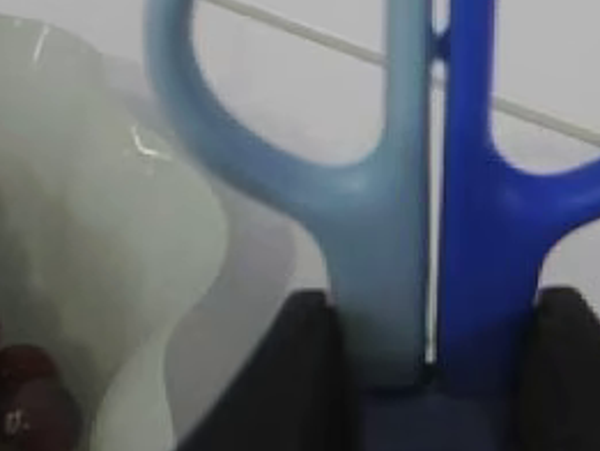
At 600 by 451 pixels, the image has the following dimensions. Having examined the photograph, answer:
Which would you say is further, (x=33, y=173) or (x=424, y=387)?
(x=33, y=173)

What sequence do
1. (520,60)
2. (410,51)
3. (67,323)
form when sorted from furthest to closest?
(520,60), (67,323), (410,51)

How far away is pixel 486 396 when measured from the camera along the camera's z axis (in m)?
0.12

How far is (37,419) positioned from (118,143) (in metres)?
0.07

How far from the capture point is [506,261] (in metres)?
0.11

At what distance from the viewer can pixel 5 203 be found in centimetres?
31.4

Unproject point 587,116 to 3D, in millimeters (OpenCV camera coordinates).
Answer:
(84, -31, 323)

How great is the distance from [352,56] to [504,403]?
24.8cm

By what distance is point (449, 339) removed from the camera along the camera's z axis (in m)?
0.11

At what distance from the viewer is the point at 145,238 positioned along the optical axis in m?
0.27

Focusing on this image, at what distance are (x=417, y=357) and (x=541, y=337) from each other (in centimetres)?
1.4

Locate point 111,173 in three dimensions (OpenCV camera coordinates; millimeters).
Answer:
(-45, -13, 283)

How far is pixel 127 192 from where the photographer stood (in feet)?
0.91

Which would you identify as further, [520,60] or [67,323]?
[520,60]

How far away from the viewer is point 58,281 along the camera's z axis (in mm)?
303

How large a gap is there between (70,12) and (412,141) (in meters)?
0.30

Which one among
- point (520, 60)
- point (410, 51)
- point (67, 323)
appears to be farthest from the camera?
point (520, 60)

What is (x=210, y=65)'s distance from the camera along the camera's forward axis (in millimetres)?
359

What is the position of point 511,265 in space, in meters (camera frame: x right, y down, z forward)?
(0.020, 0.004, 0.108)

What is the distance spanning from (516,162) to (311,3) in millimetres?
95

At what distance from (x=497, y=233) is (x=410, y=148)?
1.2 cm

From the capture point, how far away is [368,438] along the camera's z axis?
11.9 cm
